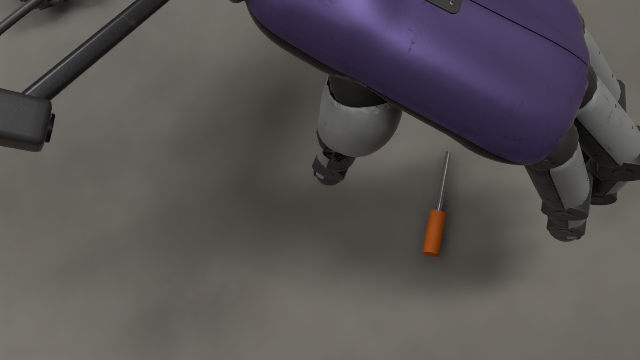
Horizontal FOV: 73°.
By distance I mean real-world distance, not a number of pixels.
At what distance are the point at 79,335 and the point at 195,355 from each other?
0.161 m

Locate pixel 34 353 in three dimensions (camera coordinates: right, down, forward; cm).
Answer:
(-35.7, 21.7, 54.5)

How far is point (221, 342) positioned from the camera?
19.80 inches

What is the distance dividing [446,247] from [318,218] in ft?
0.510

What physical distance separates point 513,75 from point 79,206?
0.611 metres

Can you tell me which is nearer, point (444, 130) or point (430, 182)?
point (444, 130)

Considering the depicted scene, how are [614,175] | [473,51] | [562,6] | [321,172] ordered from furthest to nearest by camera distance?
[321,172]
[614,175]
[562,6]
[473,51]

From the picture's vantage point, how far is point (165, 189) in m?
0.607

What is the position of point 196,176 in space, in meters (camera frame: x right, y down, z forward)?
(-0.171, -0.005, 0.605)

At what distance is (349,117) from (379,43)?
0.157 feet

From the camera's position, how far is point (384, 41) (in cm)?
19.4

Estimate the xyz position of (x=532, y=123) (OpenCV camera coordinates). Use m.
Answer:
(0.101, -0.027, 0.208)

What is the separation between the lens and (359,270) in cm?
50.5

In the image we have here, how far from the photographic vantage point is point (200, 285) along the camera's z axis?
1.763ft

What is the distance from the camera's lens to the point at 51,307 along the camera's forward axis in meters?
0.567

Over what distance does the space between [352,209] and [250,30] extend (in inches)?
13.97

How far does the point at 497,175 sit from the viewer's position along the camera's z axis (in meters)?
0.518

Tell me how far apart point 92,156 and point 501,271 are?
0.587 meters

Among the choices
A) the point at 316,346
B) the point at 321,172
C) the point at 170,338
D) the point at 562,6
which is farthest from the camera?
the point at 170,338

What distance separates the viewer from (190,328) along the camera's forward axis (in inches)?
20.37

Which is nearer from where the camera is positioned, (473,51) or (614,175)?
(473,51)

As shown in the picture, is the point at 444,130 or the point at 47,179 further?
the point at 47,179

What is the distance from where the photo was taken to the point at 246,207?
0.569 m
